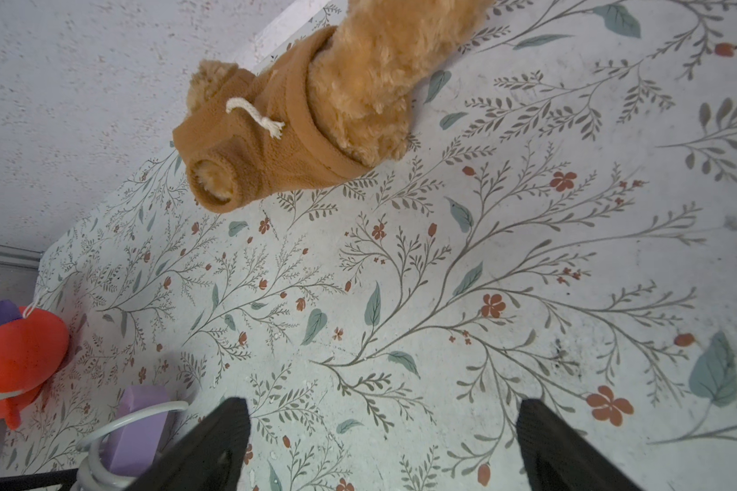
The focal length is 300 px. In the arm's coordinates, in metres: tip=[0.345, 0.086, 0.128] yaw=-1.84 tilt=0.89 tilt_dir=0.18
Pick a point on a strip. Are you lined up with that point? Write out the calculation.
Strip: at (138, 420)
Going straight down, the gripper lands at: (469, 383)
Error right in the image ≈ -0.291 m
Error up in the image ≈ -0.041 m
Image right, in the arm's axes = (cos(yaw), sin(yaw)) = (cos(-1.84), sin(-1.84)) = (-0.266, -0.964)
Image up, in the arm's axes = (-sin(yaw), cos(yaw)) = (0.964, -0.266)
Move = error right * image right + error up * image up = -0.291 * (-0.266, -0.964) + (-0.041) * (0.964, -0.266) = (0.038, 0.291) m
New position = tip + move = (0.345, 0.086) + (0.038, 0.291) = (0.383, 0.377) m
Distance to move = sqrt(0.038^2 + 0.291^2) = 0.293 m
Lined up (within 0.02 m)? 0.293 >= 0.02, so no
